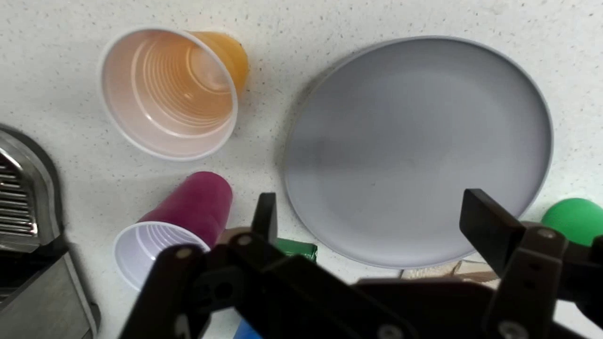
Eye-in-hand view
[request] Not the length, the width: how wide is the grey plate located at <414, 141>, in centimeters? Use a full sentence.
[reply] The estimated width of the grey plate located at <414, 141> is 26.9 cm.
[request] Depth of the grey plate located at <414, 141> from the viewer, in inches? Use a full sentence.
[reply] The grey plate located at <414, 141> appears at a camera distance of 13.8 in.
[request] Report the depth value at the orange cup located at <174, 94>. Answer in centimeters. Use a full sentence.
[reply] The distance from the camera to the orange cup located at <174, 94> is 28.3 cm.
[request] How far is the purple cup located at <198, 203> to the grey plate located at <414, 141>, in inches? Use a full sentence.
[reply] The direct distance between the purple cup located at <198, 203> and the grey plate located at <414, 141> works out to 8.7 in.
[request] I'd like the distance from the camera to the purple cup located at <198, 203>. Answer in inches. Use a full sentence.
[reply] The z-distance from the camera to the purple cup located at <198, 203> is 12.4 in.
